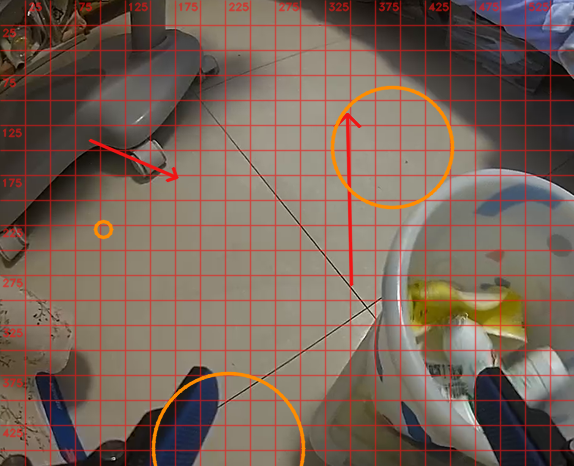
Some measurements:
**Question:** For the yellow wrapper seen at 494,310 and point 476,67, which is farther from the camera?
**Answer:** point 476,67

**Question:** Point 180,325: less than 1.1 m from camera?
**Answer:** yes

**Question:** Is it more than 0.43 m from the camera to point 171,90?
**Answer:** yes

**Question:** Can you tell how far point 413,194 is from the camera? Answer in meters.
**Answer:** 0.590 m

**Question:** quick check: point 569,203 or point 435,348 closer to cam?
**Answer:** point 569,203

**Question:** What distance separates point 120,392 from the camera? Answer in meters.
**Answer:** 0.454 m

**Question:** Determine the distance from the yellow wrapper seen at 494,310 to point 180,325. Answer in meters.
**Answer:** 0.399 m

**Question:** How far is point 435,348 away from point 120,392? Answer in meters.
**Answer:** 0.417 m

